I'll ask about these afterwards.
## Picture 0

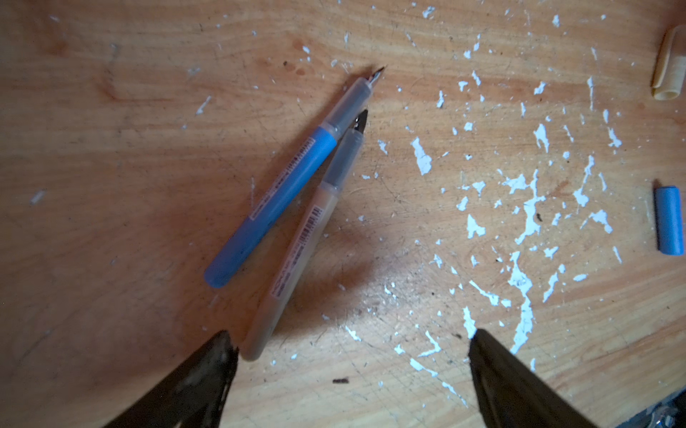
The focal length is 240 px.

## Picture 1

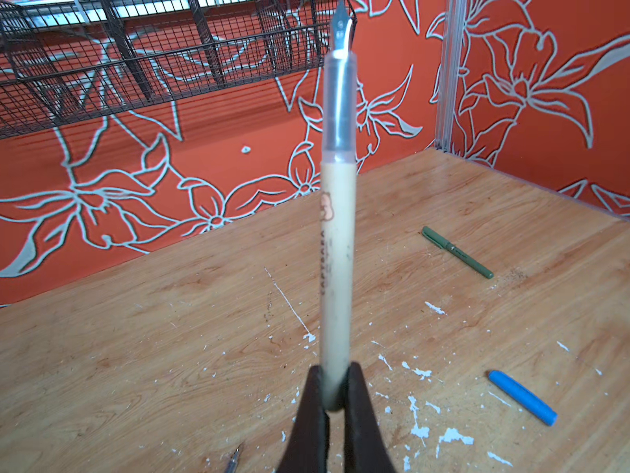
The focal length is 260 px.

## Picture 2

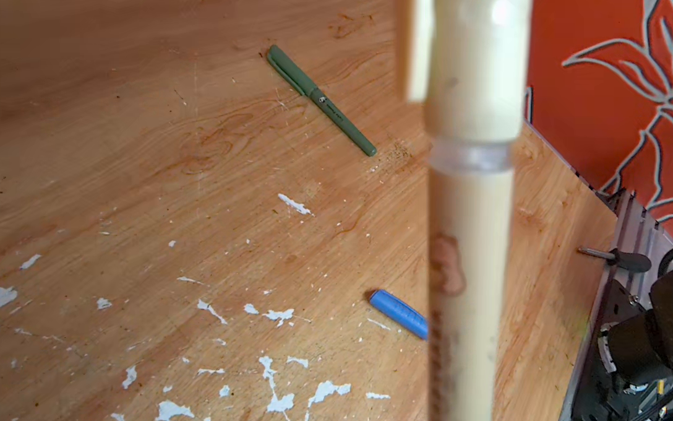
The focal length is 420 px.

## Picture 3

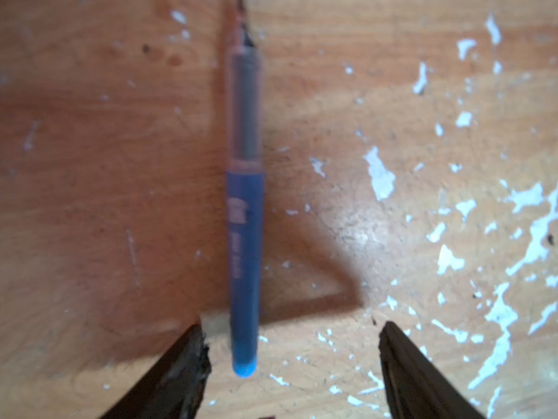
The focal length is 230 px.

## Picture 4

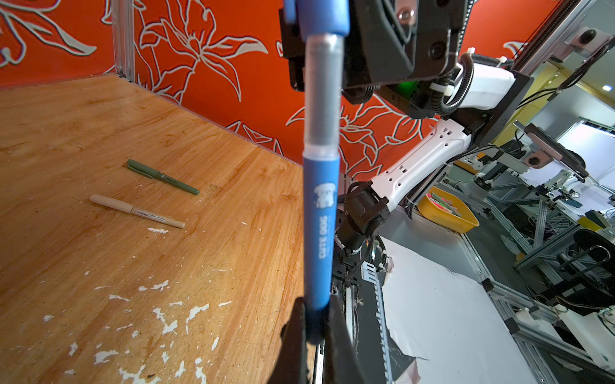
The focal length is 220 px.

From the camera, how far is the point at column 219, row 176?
19.6 inches
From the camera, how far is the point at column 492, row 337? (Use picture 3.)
5.1 inches
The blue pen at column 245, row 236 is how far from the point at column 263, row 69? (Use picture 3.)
2.0 inches
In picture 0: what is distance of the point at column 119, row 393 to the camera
4.0 inches
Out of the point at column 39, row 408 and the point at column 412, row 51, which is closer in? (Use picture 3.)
The point at column 412, row 51
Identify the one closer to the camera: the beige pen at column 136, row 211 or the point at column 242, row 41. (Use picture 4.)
The beige pen at column 136, row 211
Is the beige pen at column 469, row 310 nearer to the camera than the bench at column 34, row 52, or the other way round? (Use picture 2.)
The beige pen
